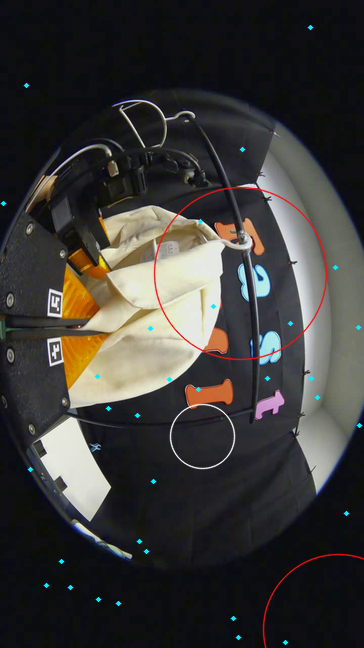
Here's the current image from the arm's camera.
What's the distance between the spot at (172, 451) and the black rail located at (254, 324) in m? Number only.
1.093
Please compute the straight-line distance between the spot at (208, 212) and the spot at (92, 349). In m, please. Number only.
1.163
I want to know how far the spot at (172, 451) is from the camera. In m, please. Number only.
0.880
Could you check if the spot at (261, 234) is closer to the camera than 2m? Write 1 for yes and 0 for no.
1
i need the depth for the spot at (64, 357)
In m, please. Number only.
0.071
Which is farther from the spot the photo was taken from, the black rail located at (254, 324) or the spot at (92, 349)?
black rail located at (254, 324)
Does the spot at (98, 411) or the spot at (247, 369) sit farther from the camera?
spot at (98, 411)
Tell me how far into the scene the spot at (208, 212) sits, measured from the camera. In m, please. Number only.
0.894
